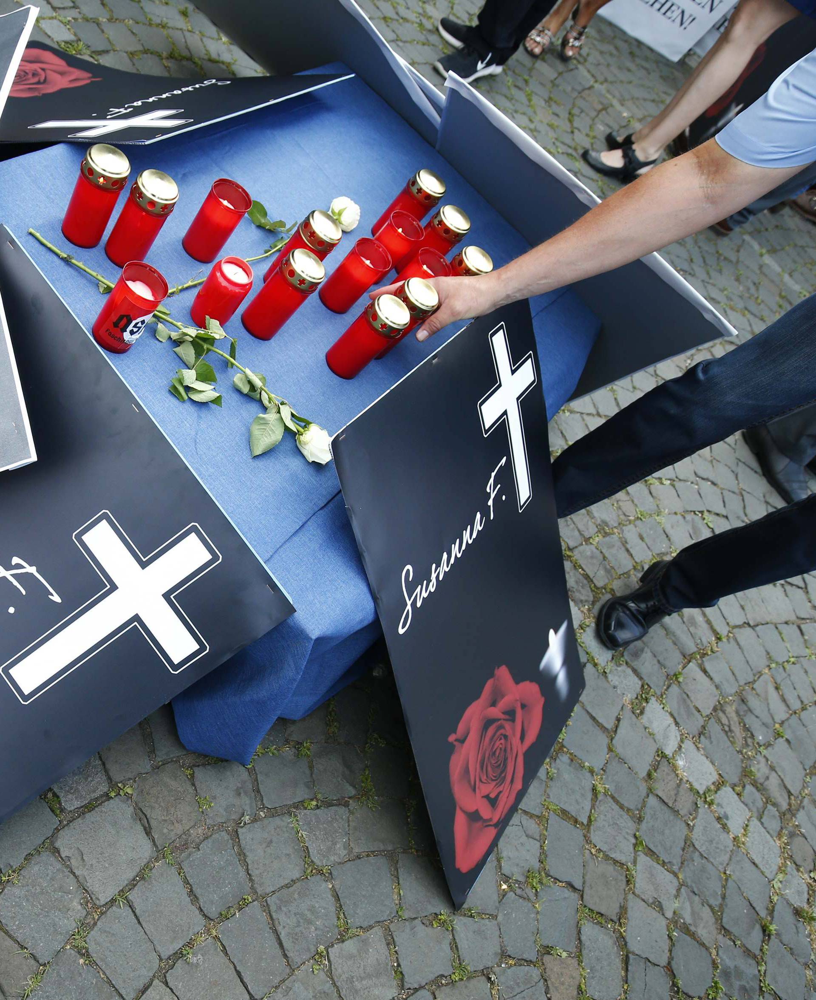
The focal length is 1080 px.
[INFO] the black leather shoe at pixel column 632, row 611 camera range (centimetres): 221.7
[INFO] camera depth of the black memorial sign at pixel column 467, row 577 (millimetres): 1673
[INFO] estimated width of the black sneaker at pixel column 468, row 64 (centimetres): 10.2
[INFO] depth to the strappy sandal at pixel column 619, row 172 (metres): 3.382
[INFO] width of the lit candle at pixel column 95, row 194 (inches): 2.4
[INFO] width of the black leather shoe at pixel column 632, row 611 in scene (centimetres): 9.8
